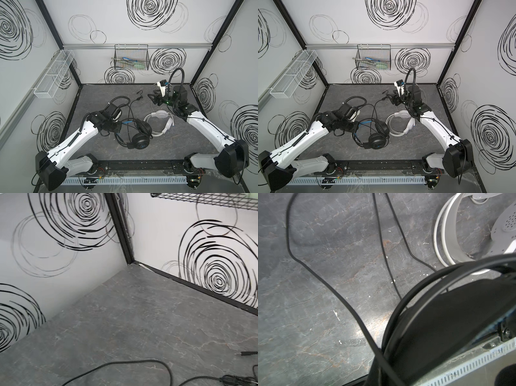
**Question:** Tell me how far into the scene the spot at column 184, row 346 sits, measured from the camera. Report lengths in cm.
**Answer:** approx. 46.4 cm

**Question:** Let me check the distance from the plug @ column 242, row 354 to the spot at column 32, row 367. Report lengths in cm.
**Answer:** approx. 53.5 cm

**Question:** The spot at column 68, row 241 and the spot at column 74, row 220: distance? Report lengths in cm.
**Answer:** approx. 7.0 cm

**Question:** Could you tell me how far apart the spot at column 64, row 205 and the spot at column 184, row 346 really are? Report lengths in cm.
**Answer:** approx. 57.2 cm

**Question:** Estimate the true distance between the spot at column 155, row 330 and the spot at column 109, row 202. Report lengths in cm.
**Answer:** approx. 50.1 cm

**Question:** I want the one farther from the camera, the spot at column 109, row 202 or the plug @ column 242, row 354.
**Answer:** the spot at column 109, row 202

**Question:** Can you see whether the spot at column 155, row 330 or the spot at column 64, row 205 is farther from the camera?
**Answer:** the spot at column 64, row 205

